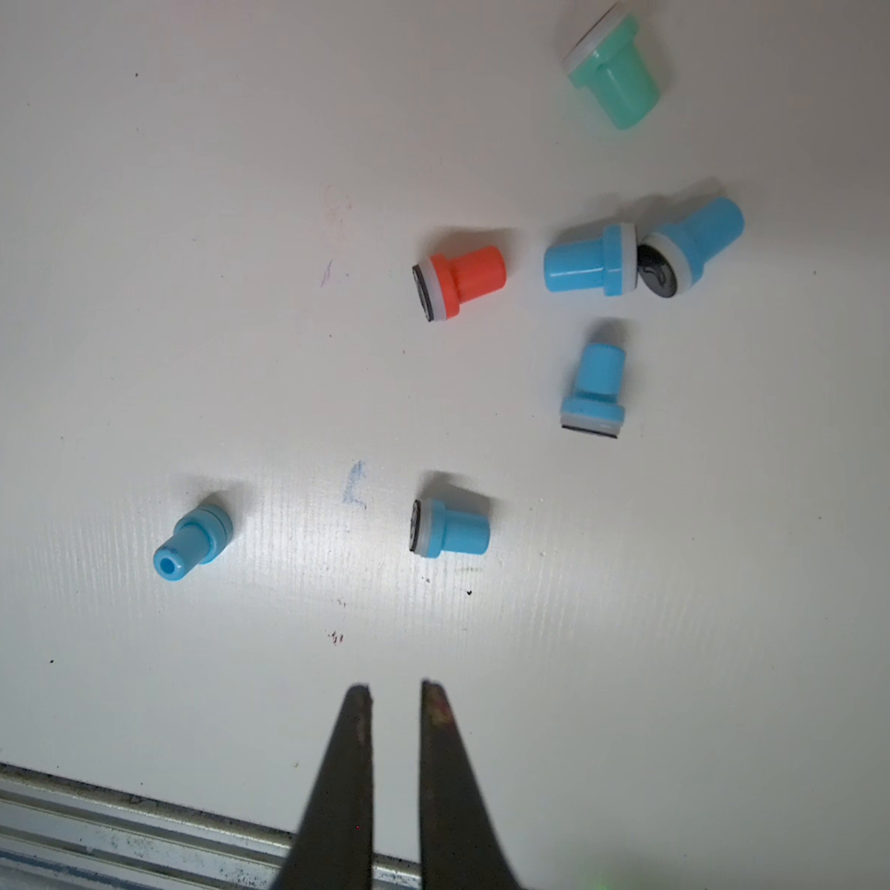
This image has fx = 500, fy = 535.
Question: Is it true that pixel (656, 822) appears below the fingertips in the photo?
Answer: Yes

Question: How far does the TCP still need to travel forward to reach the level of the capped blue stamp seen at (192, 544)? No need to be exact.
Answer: 13 centimeters

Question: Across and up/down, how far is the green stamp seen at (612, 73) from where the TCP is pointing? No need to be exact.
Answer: Right 8 centimeters / up 12 centimeters

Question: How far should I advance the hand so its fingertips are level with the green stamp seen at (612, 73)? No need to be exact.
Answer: 16 centimeters

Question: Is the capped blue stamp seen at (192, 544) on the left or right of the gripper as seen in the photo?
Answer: Left

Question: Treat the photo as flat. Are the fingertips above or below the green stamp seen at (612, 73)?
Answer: Below

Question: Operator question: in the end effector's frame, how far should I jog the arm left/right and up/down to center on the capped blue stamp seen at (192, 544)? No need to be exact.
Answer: Left 10 centimeters / down 7 centimeters

